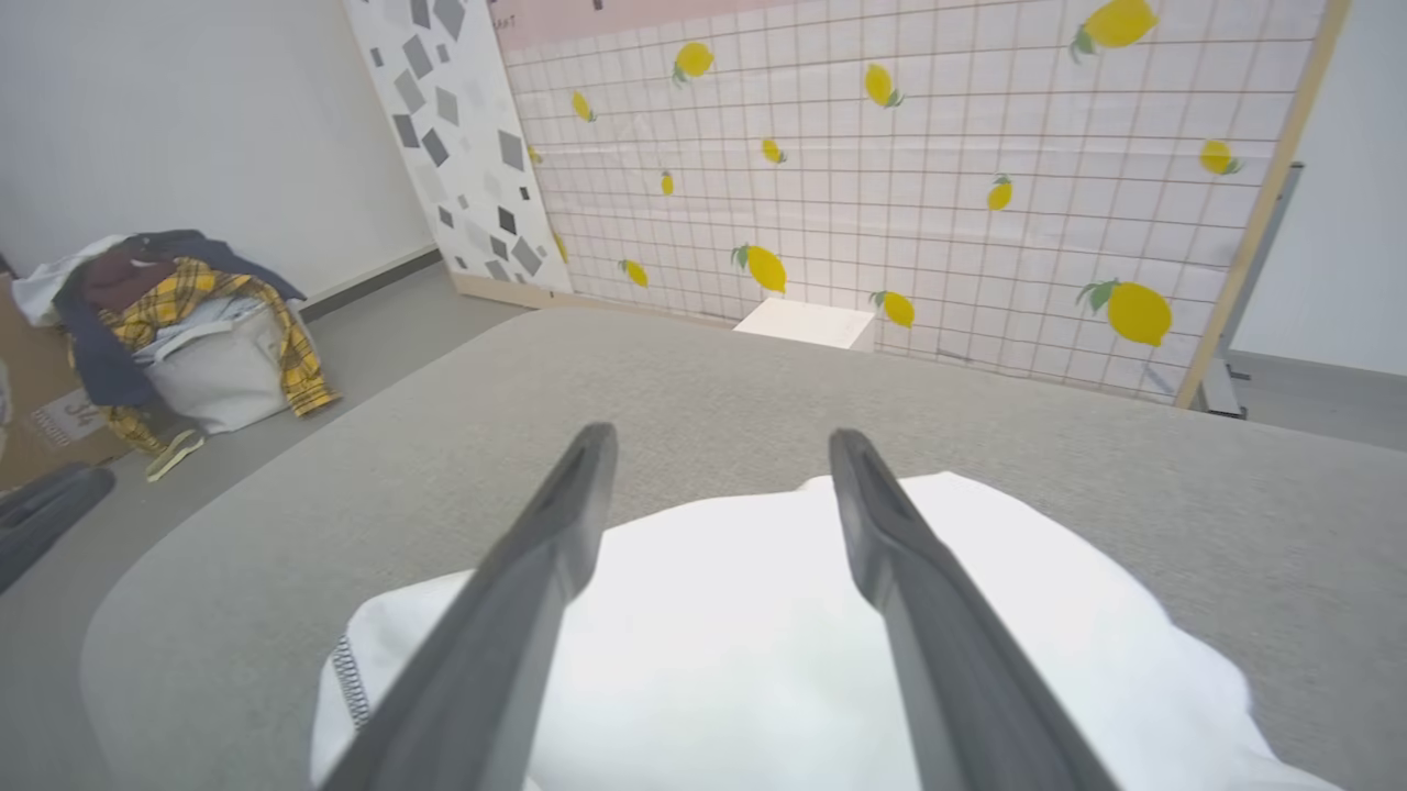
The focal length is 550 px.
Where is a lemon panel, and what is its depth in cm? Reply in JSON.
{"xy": [935, 166], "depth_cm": 78.8}
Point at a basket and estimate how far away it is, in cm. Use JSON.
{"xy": [215, 386], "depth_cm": 119.2}
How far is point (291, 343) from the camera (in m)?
1.264
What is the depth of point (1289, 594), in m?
0.238
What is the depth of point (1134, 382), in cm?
79.7
